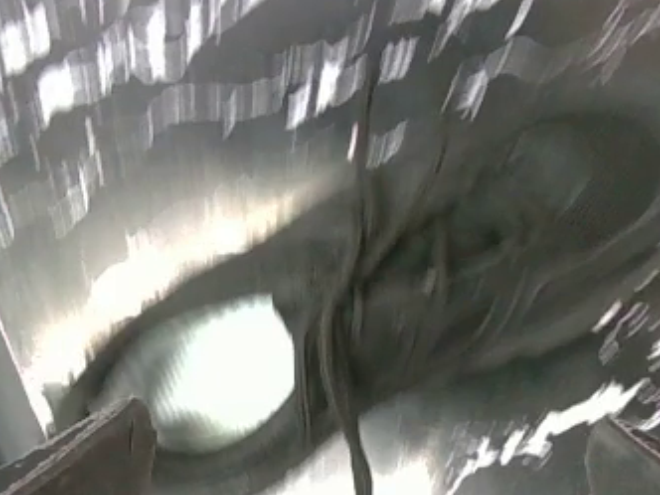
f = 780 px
Depth to the point at [34, 362], please.
a: 38.0 cm
b: 9.9 cm
c: 19.4 cm
-> a
For this image, determine the depth of the point at [112, 90].
a: 235.5 cm
b: 71.8 cm
c: 39.7 cm
d: 130.0 cm
-> c
What's the 3D distance the point at [130, 124] to the point at [128, 380]?
a: 9.9 cm
b: 7.0 cm
c: 14.0 cm
d: 5.0 cm
-> c
What's the camera's distance to the point at [126, 195]?
a: 21.2 cm
b: 38.5 cm
-> b
The point at [313, 352] is how far from the camera?
a: 44.8 cm
b: 24.6 cm
c: 13.4 cm
-> b
